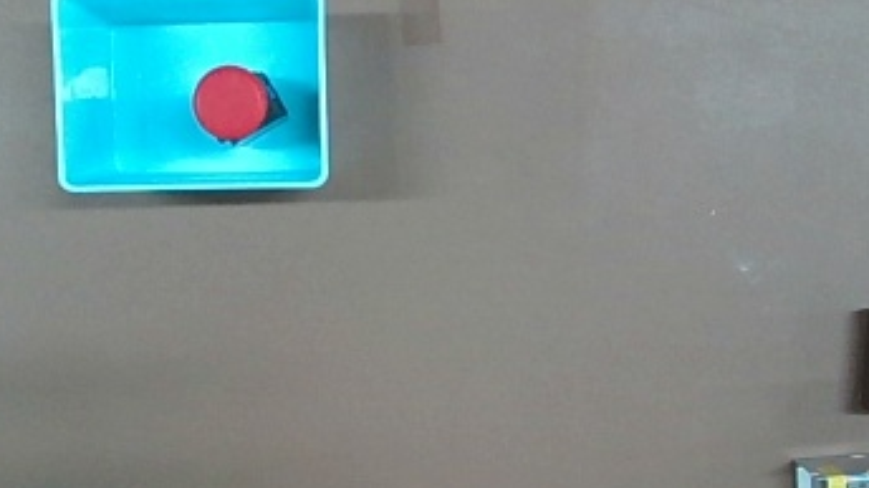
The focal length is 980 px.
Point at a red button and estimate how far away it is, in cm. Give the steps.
Pixel: (233, 94)
Edge pixels: (198, 120), (266, 86)
Apparent size = √((266 - 198)² + (120 - 86)²) = 76 px
Physical size ≈ 3.9 cm
Distance = focal length × physical size / apparent size = 980 × 3.9 / 76 = 50.3 cm
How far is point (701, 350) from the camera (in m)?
0.595
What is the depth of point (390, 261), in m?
0.591
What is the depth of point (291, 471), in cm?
60.0
